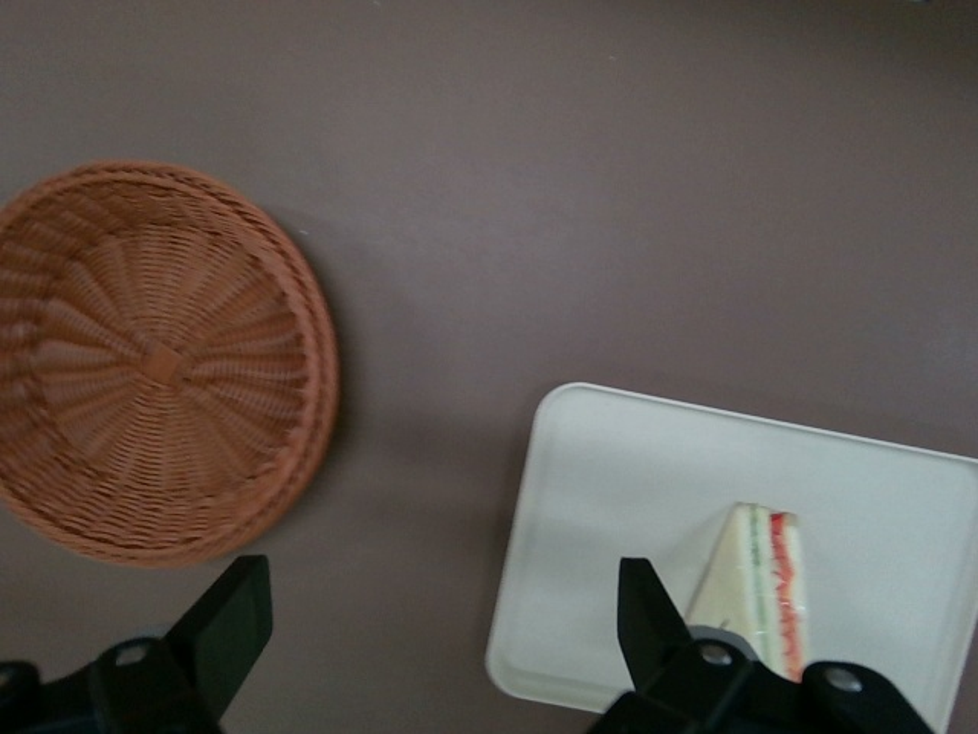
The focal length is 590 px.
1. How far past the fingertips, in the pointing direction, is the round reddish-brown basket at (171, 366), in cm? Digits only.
30.6
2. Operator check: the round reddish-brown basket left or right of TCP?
left
